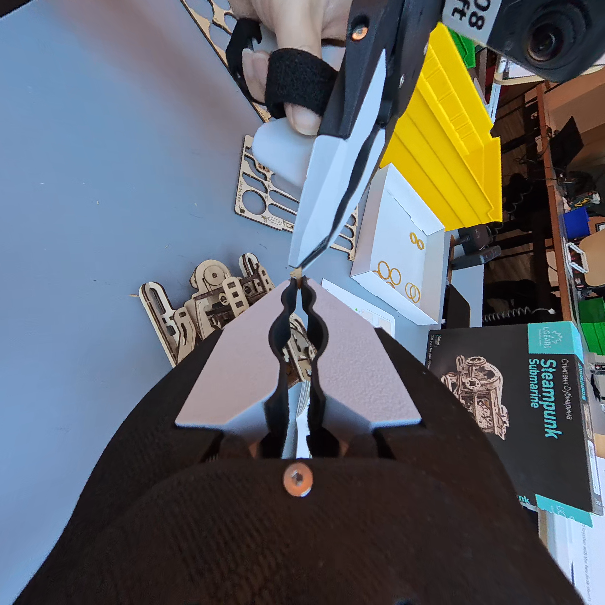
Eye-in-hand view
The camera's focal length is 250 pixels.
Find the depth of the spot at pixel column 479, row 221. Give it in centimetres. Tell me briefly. The z-distance from the camera to the spot at pixel column 479, row 221 is 44 cm.
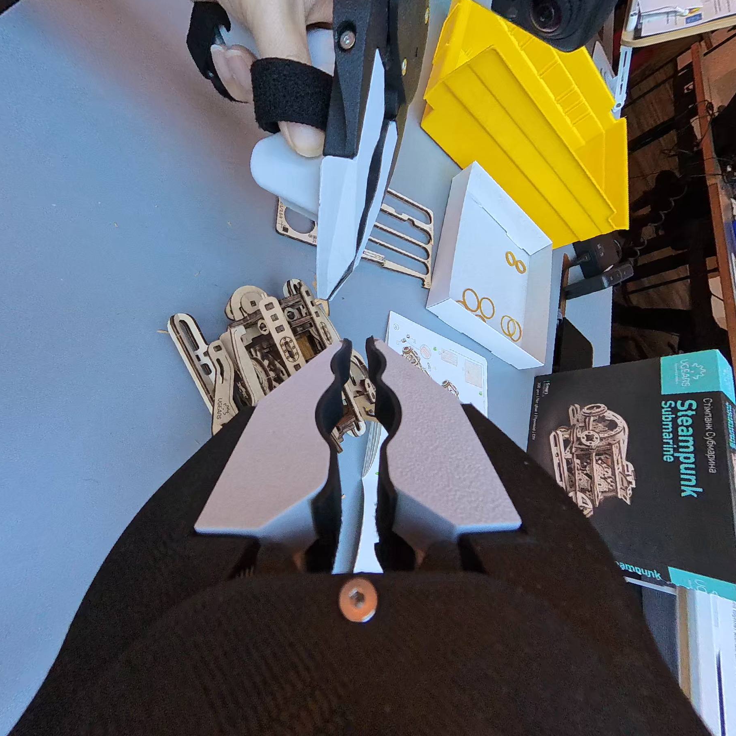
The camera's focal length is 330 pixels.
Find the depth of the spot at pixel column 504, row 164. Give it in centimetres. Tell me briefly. The z-distance from the camera to the spot at pixel column 504, row 164 is 39 cm.
